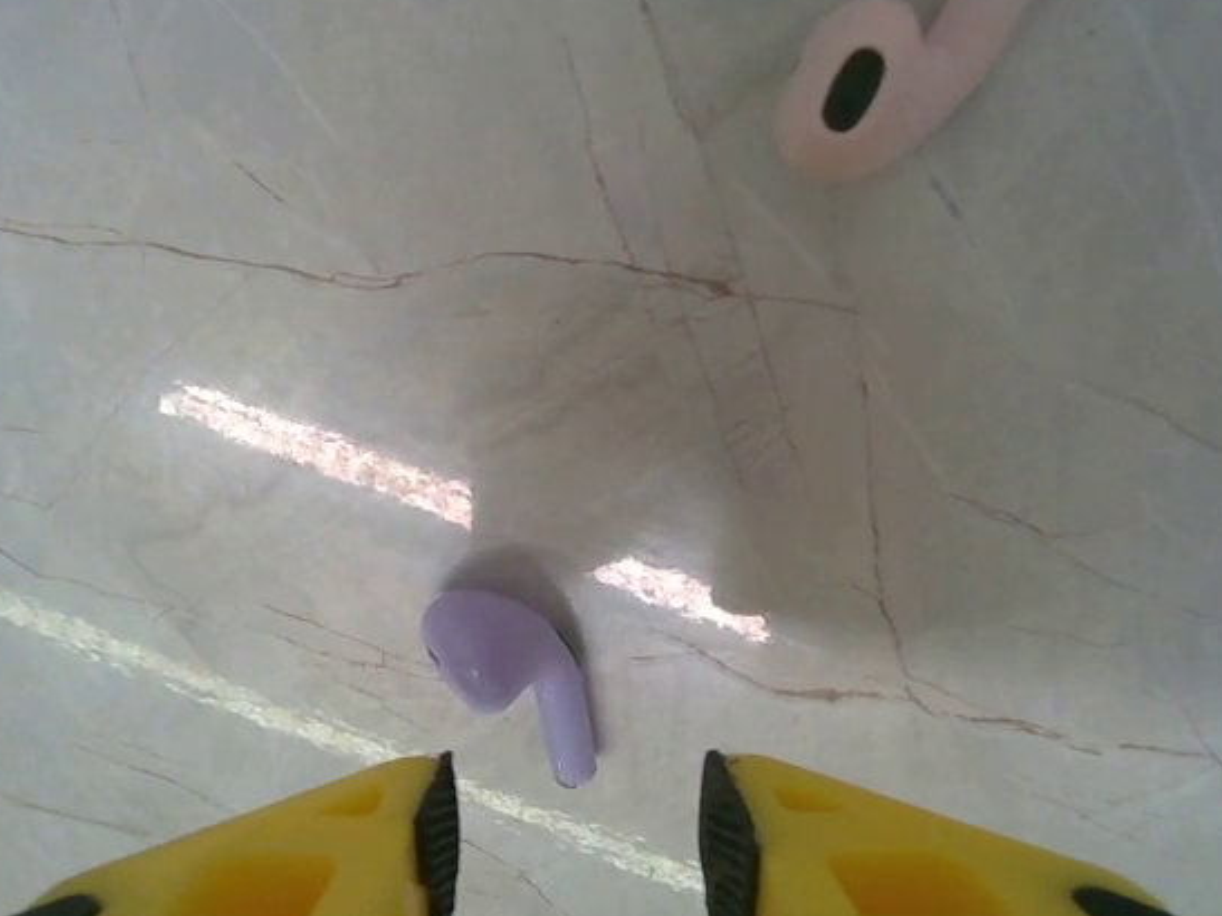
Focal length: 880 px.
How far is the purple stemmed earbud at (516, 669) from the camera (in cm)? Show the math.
Real size ≈ 2.8 cm
Edge pixels: (435, 600), (593, 735)
Size in pixels = √((593 − 435)² + (735 − 600)²) = 208 px
Depth = focal length × real size ÷ size in pixels = 880 × 2.8 ÷ 208 = 11.8 cm
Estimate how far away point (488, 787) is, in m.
0.13
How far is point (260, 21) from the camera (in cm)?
9.1
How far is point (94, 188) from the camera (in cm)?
10.1
